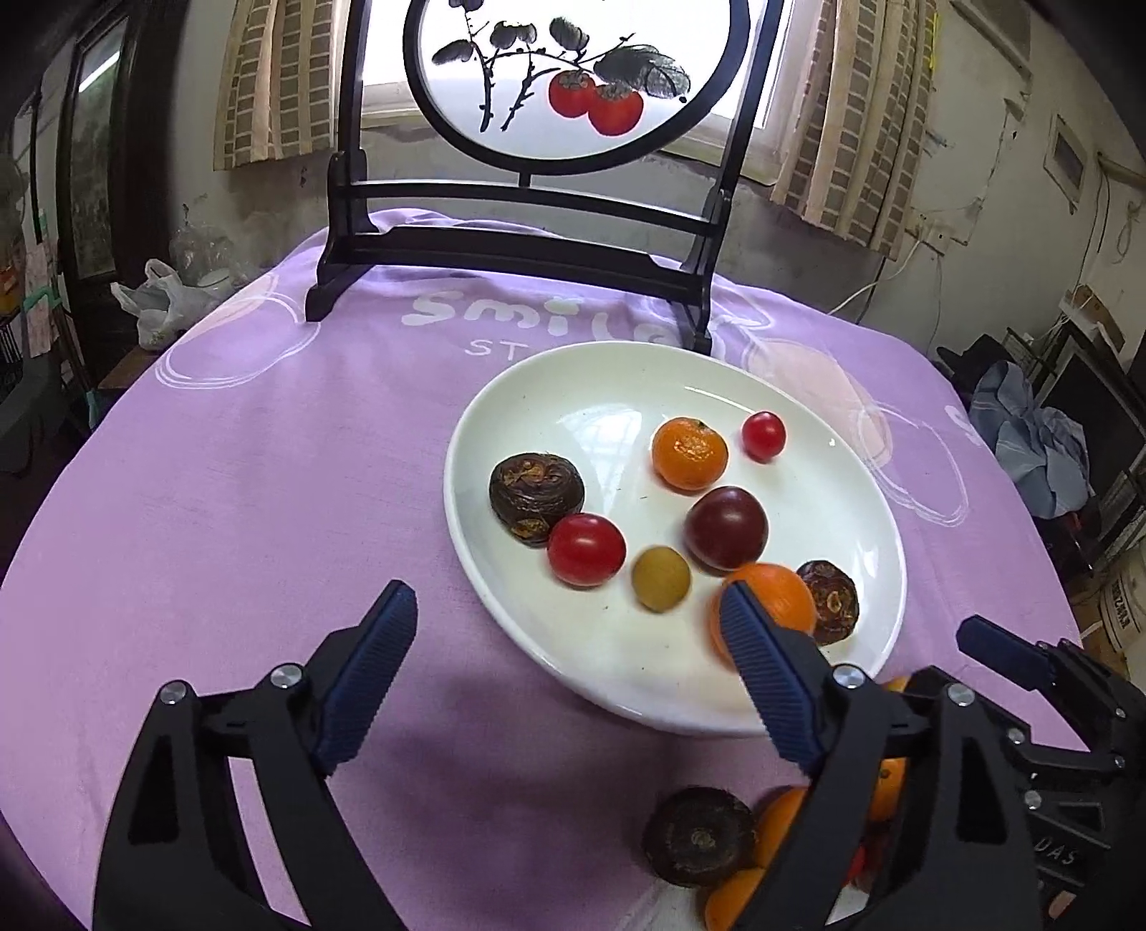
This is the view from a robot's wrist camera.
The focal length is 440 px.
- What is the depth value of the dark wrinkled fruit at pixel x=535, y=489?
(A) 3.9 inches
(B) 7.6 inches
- (B) 7.6 inches
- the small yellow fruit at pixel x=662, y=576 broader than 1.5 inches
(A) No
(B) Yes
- (A) No
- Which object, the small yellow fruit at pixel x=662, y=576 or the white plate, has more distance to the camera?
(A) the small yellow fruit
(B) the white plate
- (B) the white plate
